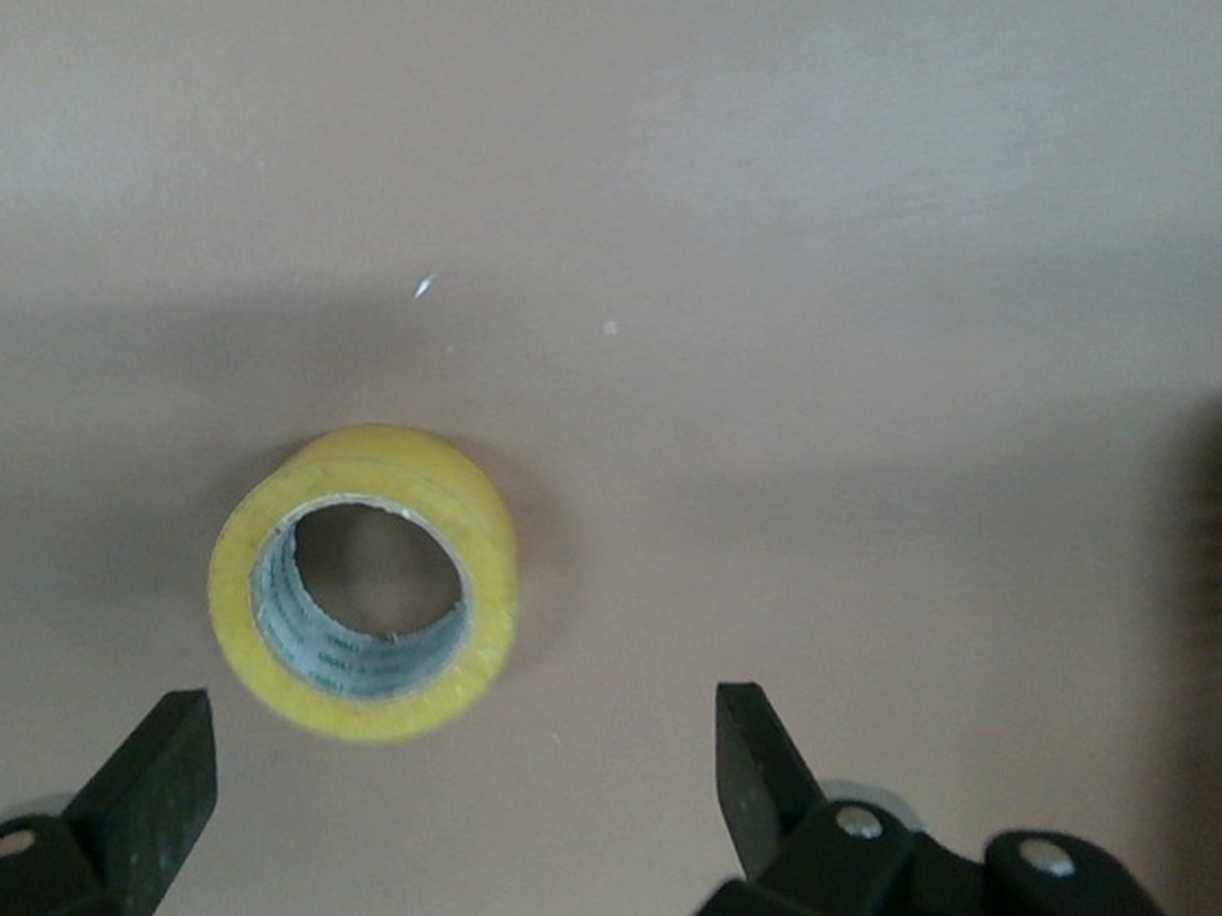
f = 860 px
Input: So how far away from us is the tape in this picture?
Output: Around 31.2 cm.
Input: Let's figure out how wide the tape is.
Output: Around 10.4 cm.
